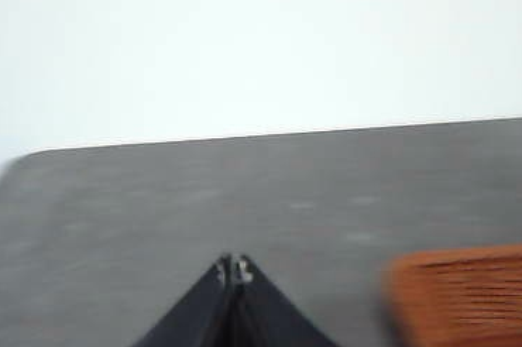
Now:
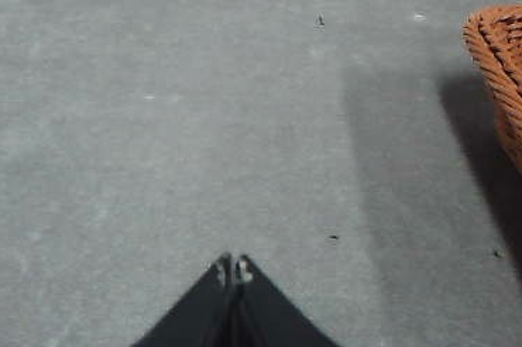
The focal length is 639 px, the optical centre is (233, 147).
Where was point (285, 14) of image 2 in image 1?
[247, 244]
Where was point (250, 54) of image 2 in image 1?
hidden
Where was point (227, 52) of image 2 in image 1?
hidden
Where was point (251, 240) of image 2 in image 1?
out of view
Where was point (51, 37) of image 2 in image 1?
[50, 289]
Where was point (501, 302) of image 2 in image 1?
out of view
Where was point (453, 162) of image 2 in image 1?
out of view
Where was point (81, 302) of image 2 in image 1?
out of view
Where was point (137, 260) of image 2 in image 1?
out of view
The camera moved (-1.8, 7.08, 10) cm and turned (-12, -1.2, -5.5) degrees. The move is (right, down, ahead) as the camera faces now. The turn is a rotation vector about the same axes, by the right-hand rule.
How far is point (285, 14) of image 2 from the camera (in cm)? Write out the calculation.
Same point in image 1: (247, 244)
Lens distortion: small
Without the rotation = (247, 244) rotated by (12, 1.2, 5.5) degrees = (257, 111)
Shift in y = 111 - 14 = 97 px
Pixels from centre = 111 - 147 = -36 px
Depth = (focal length * move down - pixels from centre * move ahead) / shift = (639 * 7.08 - (-36) * 10) / 97 = (4524.12 - (-360)) / 97 = 4884.12 / 97 = 50.4 cm
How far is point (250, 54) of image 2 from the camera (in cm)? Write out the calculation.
Same point in image 1: hidden, so can't triangulate
Depth by eye ≈ 45.1 cm
